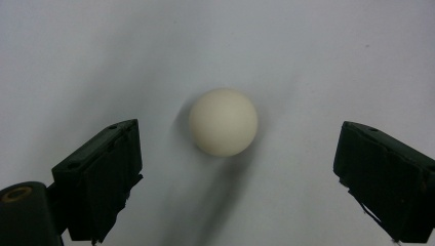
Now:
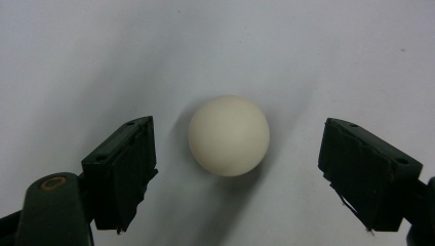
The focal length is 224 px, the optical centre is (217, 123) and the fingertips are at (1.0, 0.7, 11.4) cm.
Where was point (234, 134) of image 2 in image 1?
[227, 125]
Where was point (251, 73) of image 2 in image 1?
[241, 70]
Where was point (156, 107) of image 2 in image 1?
[158, 102]
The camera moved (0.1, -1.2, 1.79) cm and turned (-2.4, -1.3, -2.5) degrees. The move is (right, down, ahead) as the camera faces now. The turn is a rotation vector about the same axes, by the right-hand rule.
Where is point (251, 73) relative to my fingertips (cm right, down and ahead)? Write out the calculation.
Match in image 1: (241, 70)
Lens distortion: small
With the camera's turn undone = (241, 70) rotated by (2.4, 1.3, 2.5) degrees = (249, 61)
Parallax in y = 61 - 73 = -12 px
Pixels from centre = 61 - 123 = -62 px
Depth = (focal length * move down - pixels from centre * move ahead) / parallax = (224 * (-1.2) - (-62) * 1.79) / (-12) = (-268.8 - (-110.98)) / (-12) = -157.82 / (-12) = 13.2 cm
Right of the camera = (x - centre x) * depth / focal length = (251 - 217) * 13.2 / 224 = 2.0 cm
Down from the camera = (y - centre y) * depth / focal length = (73 - 123) * 13.2 / 224 = -2.9 cm
From the fingertips = (right, down, depth) - fingertips = (2.0, -2.9, 13.2) - (1.0, 0.7, 11.4) = (1.0, -3.6, 1.8) cm
Between the fingers? no
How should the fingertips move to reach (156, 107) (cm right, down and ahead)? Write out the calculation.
Match in image 1: (158, 102)
Lens distortion: small
With the camera's turn undone = (158, 102) rotated by (2.4, 1.3, 2.5) degrees = (164, 90)
Parallax in y = 90 - 107 = -17 px
Pixels from centre = 90 - 123 = -33 px
Depth = (focal length * move down - pixels from centre * move ahead) / parallax = (224 * (-1.2) - (-33) * 1.79) / (-17) = (-268.8 - (-59.07)) / (-17) = -209.73 / (-17) = 12.3 cm
Right of the camera = (x - centre x) * depth / focal length = (156 - 217) * 12.3 / 224 = -3.3 cm
Down from the camera = (y - centre y) * depth / focal length = (107 - 123) * 12.3 / 224 = -0.9 cm
From the fingertips = (right, down, depth) - fingertips = (-3.3, -0.9, 12.3) - (1.0, 0.7, 11.4) = (-4.3, -1.6, 0.9) cm
Between the fingers? maybe
